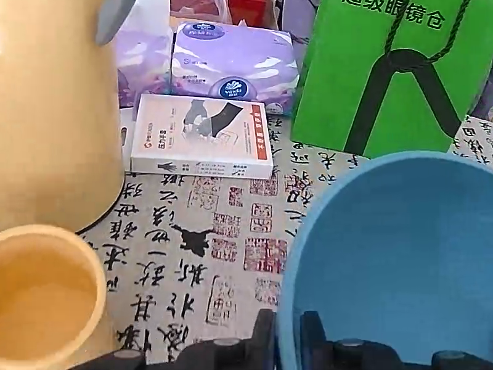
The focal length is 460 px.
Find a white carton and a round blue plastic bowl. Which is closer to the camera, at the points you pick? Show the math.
White carton: at (180, 132), depth ≈ 42.3 cm
Round blue plastic bowl: at (420, 253), depth ≈ 20.3 cm
Compare the depths: 20.3 < 42.3
Closer: round blue plastic bowl
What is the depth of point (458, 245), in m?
0.20
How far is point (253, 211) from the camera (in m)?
0.41
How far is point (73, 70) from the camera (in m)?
0.26
